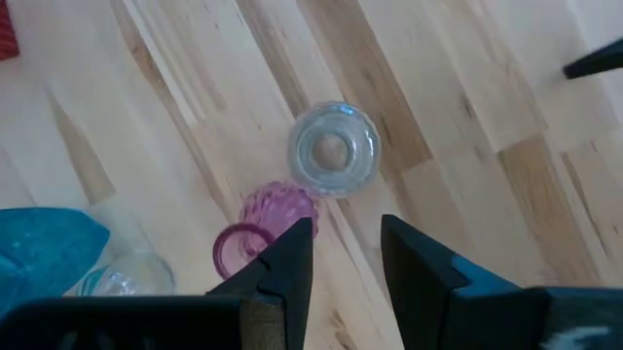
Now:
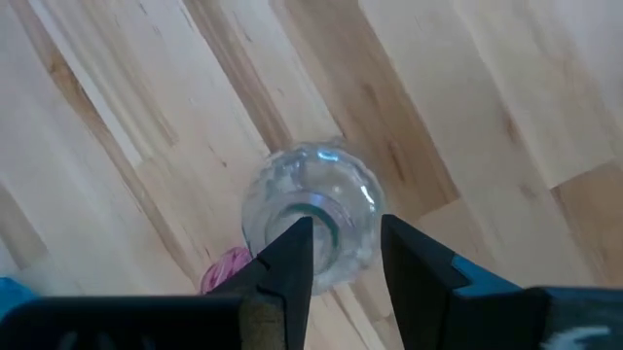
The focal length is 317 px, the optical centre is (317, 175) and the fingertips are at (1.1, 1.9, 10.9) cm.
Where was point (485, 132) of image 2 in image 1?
[450, 111]
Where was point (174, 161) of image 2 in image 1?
[221, 124]
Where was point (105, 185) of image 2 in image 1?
[166, 140]
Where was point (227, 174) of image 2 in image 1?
[260, 135]
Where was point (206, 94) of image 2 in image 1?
[250, 73]
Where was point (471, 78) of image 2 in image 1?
[441, 73]
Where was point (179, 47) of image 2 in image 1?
[232, 38]
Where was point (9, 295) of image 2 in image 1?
[79, 224]
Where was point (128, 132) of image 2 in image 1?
[188, 100]
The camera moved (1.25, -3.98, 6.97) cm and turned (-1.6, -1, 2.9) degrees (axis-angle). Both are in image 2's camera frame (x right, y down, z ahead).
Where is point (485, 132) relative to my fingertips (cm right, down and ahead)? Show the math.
In image 1: (450, 111)
Lens distortion: small
With the camera's turn undone = (450, 111) rotated by (1.6, 1, -2.9) degrees = (454, 94)
Shift in y = 94 - 132 = -38 px
Pixels from centre = 94 - 175 = -81 px
Depth = (focal length × move down - pixels from centre × move ahead) / shift = (317 × (-3.98) - (-81) × 6.97) / (-38) = (-1261.66 - (-564.57)) / (-38) = -697.09 / (-38) = 18.3 cm
Right of the camera = (x - centre x) × depth / focal length = (485 - 317) × 18.3 / 317 = 9.7 cm
Down from the camera = (y - centre y) × depth / focal length = (132 - 175) × 18.3 / 317 = -2.5 cm
Offset = (right, down, depth) - fingertips = (9.7, -2.5, 18.3) - (1.1, 1.9, 10.9) = (8.6, -4.4, 7.4) cm
Between the fingers? no
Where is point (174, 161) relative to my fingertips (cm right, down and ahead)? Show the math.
In image 1: (221, 124)
Lens distortion: small
With the camera's turn undone = (221, 124) rotated by (1.6, 1, -2.9) degrees = (224, 120)
Shift in x = 224 - 174 = 50 px
Pixels from centre = 224 - 317 = -93 px
Depth = (focal length × move right - pixels from centre × move ahead) / shift = (317 × 1.25 - (-93) × 6.97) / 50 = (396.25 - (-648.21)) / 50 = 1044.46 / 50 = 20.9 cm
Right of the camera = (x - centre x) × depth / focal length = (174 - 317) × 20.9 / 317 = -9.4 cm
Down from the camera = (y - centre y) × depth / focal length = (161 - 175) × 20.9 / 317 = -0.9 cm
Offset = (right, down, depth) - fingertips = (-9.4, -0.9, 20.9) - (1.1, 1.9, 10.9) = (-10.5, -2.8, 10.0) cm
Between the fingers? no
